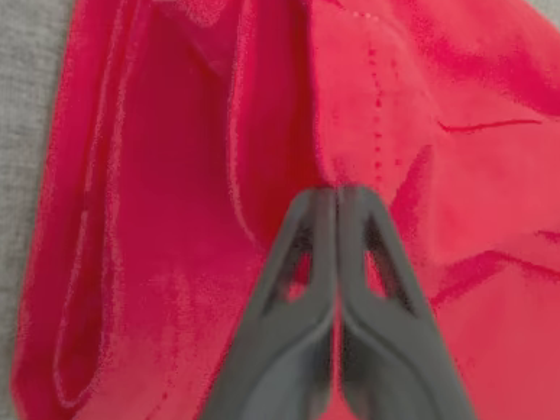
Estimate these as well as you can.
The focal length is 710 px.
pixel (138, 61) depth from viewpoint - 11.7 cm.
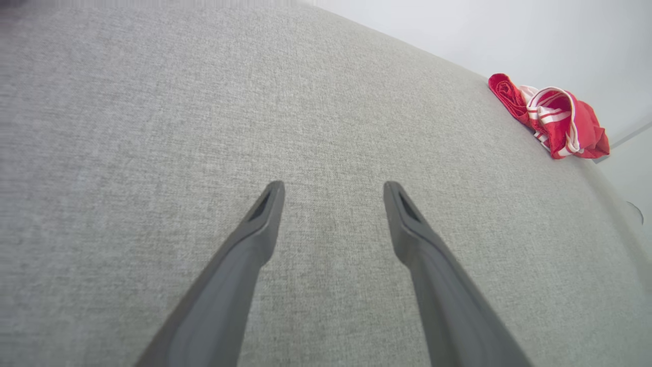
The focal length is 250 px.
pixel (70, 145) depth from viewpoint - 10.5 cm.
